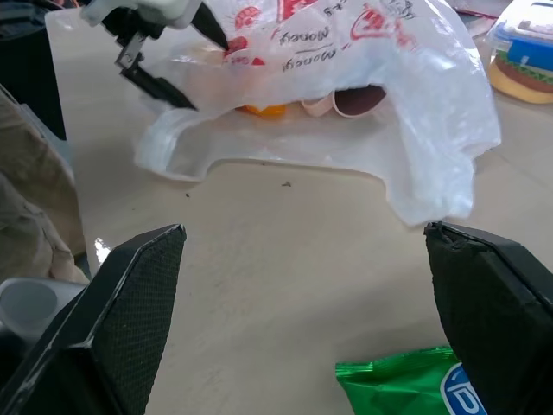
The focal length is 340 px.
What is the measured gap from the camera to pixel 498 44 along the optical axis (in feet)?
1.208

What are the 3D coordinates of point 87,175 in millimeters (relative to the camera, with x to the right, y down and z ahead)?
(-167, -29, 309)

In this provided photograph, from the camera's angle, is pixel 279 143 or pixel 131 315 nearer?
pixel 131 315

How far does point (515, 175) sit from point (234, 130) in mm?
254

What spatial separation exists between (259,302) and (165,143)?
0.182 meters

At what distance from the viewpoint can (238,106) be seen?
346 millimetres

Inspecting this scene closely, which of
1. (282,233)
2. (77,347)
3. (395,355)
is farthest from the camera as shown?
(282,233)

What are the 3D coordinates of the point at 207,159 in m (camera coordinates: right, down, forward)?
(-0.058, -0.044, 0.313)

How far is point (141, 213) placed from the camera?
281mm

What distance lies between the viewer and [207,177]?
11.84 inches

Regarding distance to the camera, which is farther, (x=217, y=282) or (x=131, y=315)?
(x=217, y=282)

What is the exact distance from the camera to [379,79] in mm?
310

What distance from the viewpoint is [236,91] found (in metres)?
0.340

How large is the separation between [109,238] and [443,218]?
0.262 meters

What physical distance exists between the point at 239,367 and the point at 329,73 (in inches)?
10.09

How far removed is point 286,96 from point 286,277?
0.603 ft

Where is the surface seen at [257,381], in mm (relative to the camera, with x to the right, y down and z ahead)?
(-8, 99, 191)

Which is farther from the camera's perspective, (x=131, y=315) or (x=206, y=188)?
(x=206, y=188)

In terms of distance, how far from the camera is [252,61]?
32.7 cm

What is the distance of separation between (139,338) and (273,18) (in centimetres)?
33.9

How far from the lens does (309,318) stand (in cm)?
21.4

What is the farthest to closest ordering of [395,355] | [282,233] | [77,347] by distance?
[282,233] > [395,355] > [77,347]

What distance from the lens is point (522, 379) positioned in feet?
0.202
